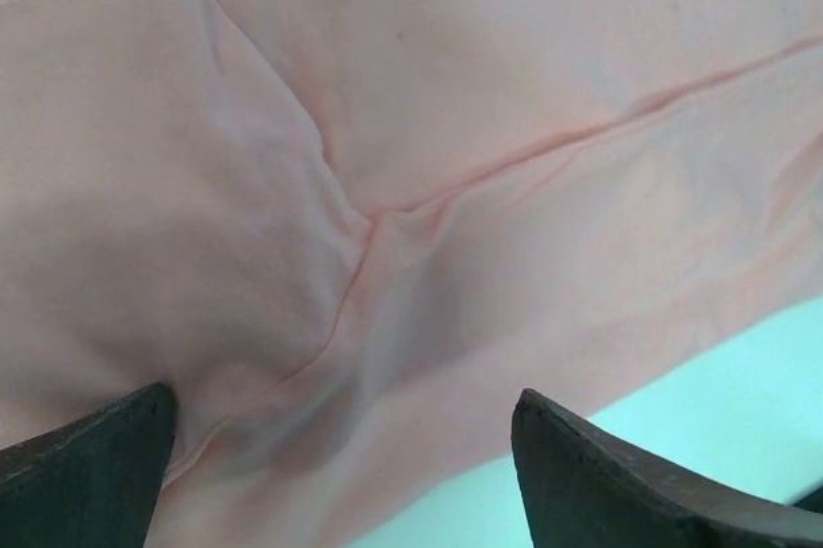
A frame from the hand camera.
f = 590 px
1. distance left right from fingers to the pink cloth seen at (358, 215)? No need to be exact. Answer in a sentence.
The side-to-side move that centers the gripper on the pink cloth seen at (358, 215) is 4 millimeters to the right.
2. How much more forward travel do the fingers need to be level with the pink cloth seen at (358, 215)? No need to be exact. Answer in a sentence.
Moving straight along its axis, the tool tip reaches the level of the pink cloth seen at (358, 215) after 44 millimeters.
